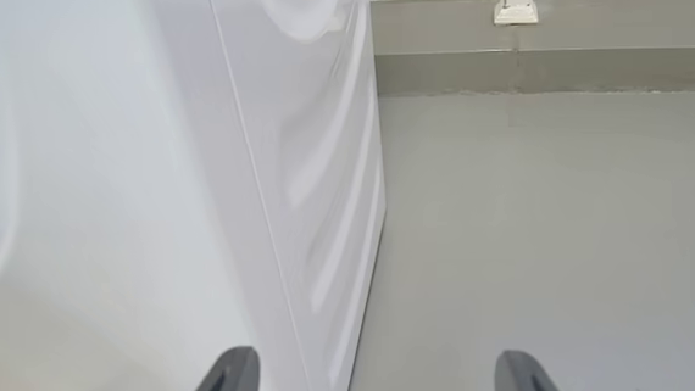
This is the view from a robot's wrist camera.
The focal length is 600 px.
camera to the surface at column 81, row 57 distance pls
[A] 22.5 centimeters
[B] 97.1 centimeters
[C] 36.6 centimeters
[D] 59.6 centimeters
A
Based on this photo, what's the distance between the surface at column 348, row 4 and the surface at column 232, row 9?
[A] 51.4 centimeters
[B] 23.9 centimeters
B
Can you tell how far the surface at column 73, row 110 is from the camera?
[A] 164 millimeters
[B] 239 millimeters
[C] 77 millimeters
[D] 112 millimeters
B
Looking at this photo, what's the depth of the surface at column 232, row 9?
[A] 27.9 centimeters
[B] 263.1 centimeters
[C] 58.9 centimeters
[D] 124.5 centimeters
A
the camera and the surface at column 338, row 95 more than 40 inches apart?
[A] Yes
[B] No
B
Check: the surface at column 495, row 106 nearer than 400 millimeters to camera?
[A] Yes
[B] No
B
